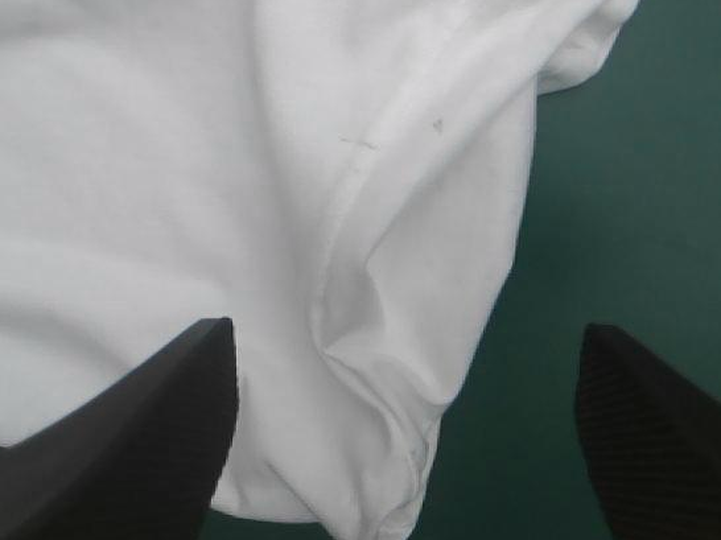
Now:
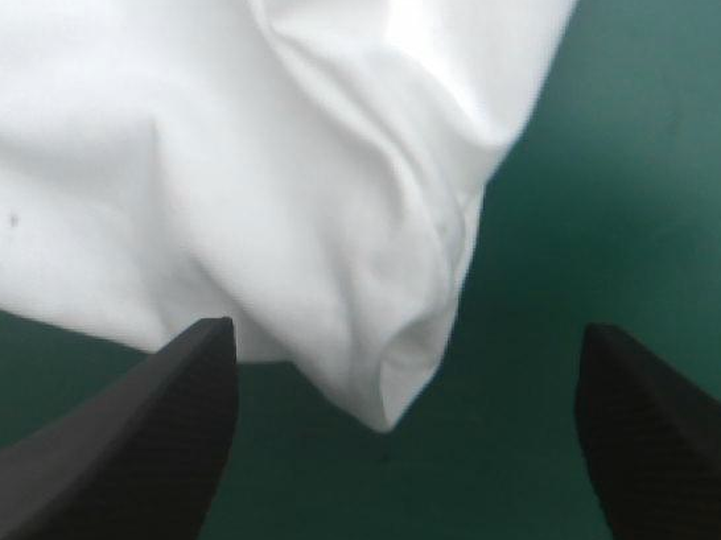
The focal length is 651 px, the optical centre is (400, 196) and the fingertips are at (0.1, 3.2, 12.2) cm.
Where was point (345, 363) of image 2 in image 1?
[356, 529]
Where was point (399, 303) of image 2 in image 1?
[388, 496]
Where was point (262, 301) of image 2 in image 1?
[305, 487]
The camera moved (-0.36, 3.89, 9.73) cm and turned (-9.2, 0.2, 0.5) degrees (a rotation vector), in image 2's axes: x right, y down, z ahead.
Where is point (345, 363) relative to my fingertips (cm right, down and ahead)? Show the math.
Same point in image 1: (356, 529)
Lens distortion: too large to triangulate
Depth by eye ≈ 12.0 cm
Right of the camera = (x - centre x) × depth / focal length = (345 - 400) × 12.0 / 651 = -1.0 cm
Down from the camera = (y - centre y) × depth / focal length = (363 - 196) × 12.0 / 651 = 3.1 cm
Offset = (right, down, depth) - fingertips = (-1.0, 3.1, 12.0) - (0.1, 3.2, 12.2) = (-1.1, -0.1, -0.2) cm
Is that point where the fingertips would close? yes
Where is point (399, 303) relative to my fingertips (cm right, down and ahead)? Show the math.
Same point in image 1: (388, 496)
Lens distortion: small
Without the rotation = (388, 496) rotated by (9.2, -0.2, -0.5) degrees = (389, 377)
Disparity in y = 377 - 303 = 74 px
Pixels from centre = 377 - 196 = 181 px
Depth = (focal length × move down - pixels from centre × move ahead) / disparity = (651 × 3.89 - 181 × 9.73) / 74 = (2532.39 - 1761.13) / 74 = 771.26 / 74 = 10.4 cm
Right of the camera = (x - centre x) × depth / focal length = (399 - 400) × 10.4 / 651 = 0.0 cm
Down from the camera = (y - centre y) × depth / focal length = (303 - 196) × 10.4 / 651 = 1.7 cm
Offset = (right, down, depth) - fingertips = (0.0, 1.7, 10.4) - (0.1, 3.2, 12.2) = (-0.1, -1.5, -1.8) cm
Is that point where the fingertips would close? no
